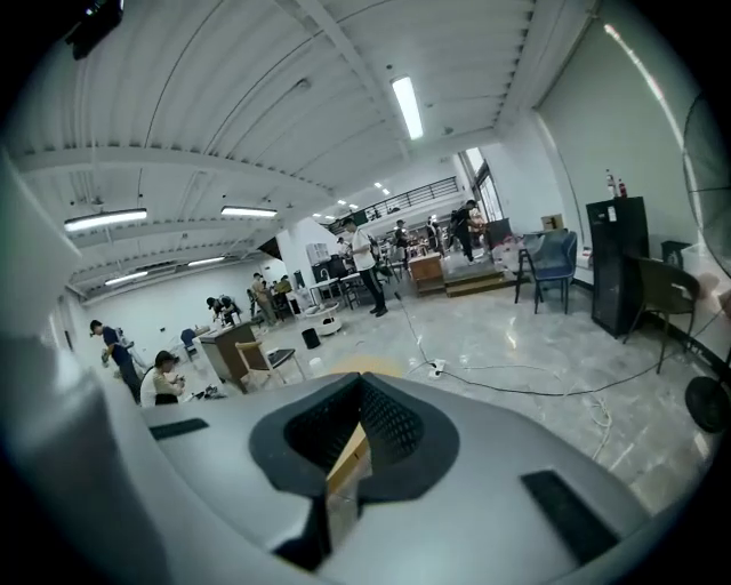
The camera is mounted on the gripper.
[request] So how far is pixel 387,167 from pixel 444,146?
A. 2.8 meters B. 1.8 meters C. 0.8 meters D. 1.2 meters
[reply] D
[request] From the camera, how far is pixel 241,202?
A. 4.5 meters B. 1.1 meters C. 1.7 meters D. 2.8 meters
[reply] D
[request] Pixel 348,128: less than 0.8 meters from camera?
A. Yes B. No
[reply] B
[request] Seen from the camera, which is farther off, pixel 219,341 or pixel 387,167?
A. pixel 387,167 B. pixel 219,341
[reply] A
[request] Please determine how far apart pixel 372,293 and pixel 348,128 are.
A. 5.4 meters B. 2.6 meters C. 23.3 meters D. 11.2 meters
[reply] B
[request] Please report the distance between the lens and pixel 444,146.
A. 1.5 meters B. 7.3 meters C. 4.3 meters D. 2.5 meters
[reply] D
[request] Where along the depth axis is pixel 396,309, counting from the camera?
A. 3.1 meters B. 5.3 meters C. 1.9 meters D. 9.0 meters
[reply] A
